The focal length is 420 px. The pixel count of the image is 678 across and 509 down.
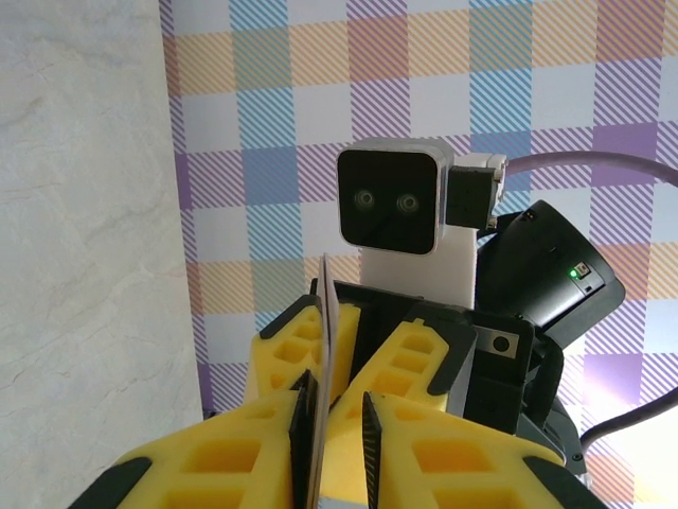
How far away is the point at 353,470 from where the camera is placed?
0.102 meters

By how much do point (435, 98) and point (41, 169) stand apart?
1.689 feet

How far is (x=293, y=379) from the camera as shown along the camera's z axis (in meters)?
0.118

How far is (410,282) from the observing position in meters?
0.180

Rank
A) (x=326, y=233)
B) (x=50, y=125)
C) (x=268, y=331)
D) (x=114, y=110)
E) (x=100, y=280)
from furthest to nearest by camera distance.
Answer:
(x=326, y=233), (x=114, y=110), (x=100, y=280), (x=50, y=125), (x=268, y=331)

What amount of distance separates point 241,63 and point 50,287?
444mm

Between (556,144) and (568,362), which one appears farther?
(568,362)

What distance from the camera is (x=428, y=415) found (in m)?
0.076

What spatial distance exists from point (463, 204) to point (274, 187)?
53.0cm

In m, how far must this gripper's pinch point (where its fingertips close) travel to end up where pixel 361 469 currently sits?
0.021

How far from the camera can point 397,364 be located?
12.6 centimetres

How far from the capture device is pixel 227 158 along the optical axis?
659mm

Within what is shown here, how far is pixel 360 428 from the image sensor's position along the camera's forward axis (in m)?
0.101

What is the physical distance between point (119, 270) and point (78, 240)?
69 millimetres

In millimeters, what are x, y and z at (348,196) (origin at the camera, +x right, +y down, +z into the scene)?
(6, -24, 170)

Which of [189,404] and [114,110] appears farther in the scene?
[189,404]

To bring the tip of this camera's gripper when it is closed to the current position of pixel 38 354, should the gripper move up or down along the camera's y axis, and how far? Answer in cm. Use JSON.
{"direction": "down", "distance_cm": 4.4}

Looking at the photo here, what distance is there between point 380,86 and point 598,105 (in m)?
0.325

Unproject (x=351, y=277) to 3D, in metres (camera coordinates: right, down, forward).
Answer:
(0.030, 0.035, 0.678)

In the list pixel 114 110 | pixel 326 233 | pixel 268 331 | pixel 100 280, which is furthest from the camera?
pixel 326 233

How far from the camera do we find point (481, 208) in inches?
6.16

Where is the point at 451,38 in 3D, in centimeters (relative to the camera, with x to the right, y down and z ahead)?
(17.6, -32.1, 61.0)

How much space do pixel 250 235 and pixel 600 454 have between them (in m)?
0.721

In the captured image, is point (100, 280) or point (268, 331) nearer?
point (268, 331)

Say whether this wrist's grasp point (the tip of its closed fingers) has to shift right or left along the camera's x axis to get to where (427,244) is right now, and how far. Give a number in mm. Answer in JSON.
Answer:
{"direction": "right", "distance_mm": 36}

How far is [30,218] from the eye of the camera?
12.94 inches

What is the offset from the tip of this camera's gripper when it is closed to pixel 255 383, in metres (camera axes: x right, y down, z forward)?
(-0.023, 0.001, 0.025)
